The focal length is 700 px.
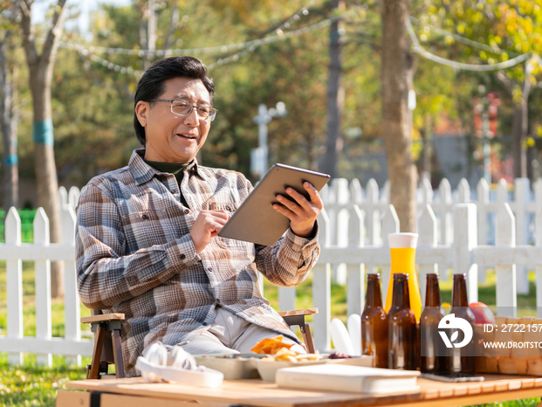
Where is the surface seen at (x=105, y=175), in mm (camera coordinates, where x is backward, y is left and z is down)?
(-2887, 679, -113)

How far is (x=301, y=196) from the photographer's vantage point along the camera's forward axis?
7.61 ft

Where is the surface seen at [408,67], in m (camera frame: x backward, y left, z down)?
(-6.66, -1.30, -1.29)

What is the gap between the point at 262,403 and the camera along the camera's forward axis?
1.54 metres

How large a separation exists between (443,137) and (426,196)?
3289 cm

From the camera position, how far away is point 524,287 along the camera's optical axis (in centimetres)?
838

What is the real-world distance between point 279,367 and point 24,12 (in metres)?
6.59

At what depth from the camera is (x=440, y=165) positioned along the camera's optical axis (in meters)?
39.4

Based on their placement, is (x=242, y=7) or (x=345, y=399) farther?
(x=242, y=7)

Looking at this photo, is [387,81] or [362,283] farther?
[387,81]

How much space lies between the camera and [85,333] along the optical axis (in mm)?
5988

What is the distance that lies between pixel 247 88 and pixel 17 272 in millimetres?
24731

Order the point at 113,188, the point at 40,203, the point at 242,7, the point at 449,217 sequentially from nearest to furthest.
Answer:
1. the point at 113,188
2. the point at 40,203
3. the point at 449,217
4. the point at 242,7

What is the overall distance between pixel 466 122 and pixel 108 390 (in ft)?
104

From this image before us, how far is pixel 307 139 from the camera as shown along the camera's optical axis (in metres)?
31.7

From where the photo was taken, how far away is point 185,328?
257cm

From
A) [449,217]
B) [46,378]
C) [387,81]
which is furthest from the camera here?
[449,217]

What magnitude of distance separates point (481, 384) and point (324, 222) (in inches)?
140

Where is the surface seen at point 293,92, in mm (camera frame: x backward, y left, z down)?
(-29894, -968, -4742)

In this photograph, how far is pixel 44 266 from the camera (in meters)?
5.35

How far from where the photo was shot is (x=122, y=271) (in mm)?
2539

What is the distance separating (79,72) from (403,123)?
21166mm

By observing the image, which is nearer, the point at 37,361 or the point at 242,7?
the point at 37,361
